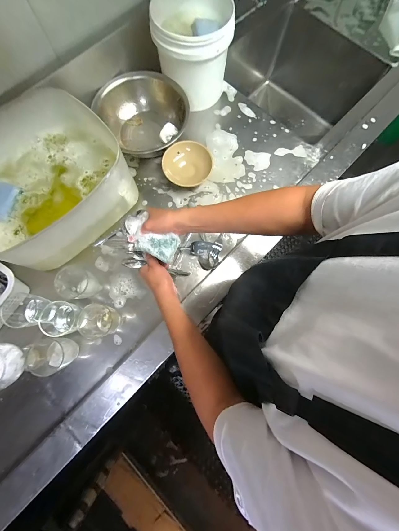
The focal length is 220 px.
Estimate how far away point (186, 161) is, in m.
0.614
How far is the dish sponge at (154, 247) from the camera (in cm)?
50.4
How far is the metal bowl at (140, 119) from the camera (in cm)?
66.0
